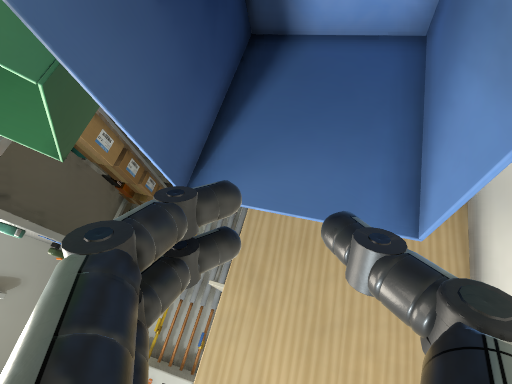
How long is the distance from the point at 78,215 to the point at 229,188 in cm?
217.9

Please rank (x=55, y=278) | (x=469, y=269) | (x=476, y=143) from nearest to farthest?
(x=55, y=278) < (x=476, y=143) < (x=469, y=269)

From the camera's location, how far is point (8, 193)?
1453 millimetres

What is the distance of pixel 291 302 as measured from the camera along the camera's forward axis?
415mm

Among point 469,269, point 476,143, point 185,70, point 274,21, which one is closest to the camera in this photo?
point 476,143

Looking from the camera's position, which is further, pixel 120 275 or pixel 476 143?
pixel 476 143

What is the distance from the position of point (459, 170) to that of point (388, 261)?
0.609 ft

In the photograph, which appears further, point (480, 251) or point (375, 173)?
point (480, 251)

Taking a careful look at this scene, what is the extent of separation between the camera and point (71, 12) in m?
0.197

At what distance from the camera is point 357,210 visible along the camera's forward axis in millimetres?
327

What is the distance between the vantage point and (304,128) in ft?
1.296

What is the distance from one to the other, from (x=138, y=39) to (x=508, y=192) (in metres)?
0.492

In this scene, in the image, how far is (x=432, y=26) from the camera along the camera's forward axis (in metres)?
0.405

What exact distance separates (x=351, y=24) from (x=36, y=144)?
0.644 meters

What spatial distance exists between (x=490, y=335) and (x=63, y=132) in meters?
0.616

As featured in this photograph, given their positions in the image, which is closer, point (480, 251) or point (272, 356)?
point (272, 356)

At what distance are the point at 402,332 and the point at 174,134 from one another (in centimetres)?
40.1

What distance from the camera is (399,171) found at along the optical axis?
0.340 m

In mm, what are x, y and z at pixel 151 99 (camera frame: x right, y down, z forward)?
(-108, -96, 289)

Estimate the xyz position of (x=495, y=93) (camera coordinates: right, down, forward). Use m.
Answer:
(0.162, -0.067, 0.189)

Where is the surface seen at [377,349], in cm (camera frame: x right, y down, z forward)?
(16.4, 21.3, 37.8)

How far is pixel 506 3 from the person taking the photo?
19.5cm

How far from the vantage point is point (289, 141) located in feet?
1.278
